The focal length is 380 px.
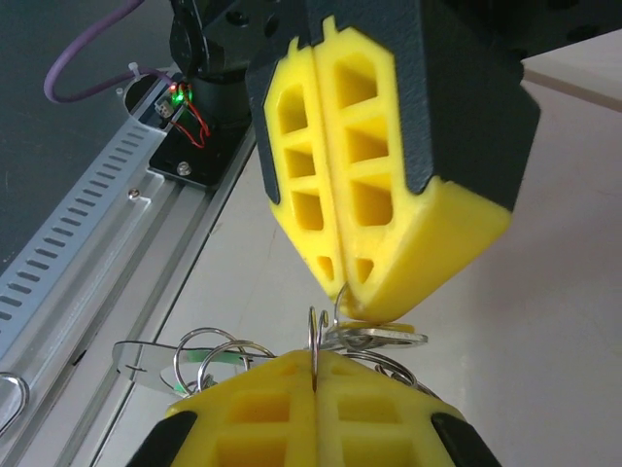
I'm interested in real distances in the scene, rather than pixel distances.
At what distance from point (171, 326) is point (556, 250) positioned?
0.385 meters

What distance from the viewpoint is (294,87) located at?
8.8 centimetres

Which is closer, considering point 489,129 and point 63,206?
point 489,129

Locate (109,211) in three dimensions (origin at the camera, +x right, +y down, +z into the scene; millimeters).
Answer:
(-176, -19, 335)

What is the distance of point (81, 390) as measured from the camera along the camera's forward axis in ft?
0.863

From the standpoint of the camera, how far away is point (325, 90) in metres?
0.082

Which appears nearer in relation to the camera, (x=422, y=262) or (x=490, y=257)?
(x=422, y=262)

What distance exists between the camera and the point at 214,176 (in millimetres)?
362

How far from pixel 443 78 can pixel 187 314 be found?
0.279 metres

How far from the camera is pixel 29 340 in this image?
0.896ft

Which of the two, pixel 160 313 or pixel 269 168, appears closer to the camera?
pixel 269 168

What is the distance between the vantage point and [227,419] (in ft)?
0.206

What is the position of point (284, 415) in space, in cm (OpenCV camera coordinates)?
(-0.5, 3.5, 7.4)

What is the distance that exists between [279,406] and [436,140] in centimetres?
5.6

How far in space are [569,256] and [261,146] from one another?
41.3 centimetres

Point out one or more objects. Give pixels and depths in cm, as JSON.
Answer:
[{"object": "key", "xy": [381, 337], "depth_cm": 9.5}]

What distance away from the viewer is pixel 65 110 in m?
0.384

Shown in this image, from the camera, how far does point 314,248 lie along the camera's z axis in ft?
0.307
